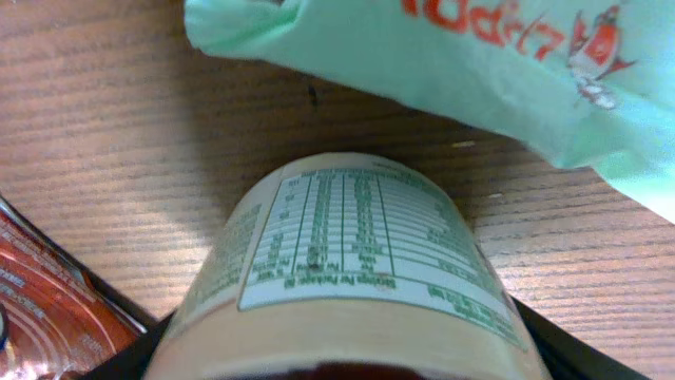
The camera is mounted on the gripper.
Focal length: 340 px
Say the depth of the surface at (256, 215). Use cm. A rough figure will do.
8 centimetres
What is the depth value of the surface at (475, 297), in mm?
61 millimetres
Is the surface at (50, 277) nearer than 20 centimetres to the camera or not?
yes
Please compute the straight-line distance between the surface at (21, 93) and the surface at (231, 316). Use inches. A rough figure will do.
3 inches
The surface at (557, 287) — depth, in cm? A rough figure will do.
10 centimetres
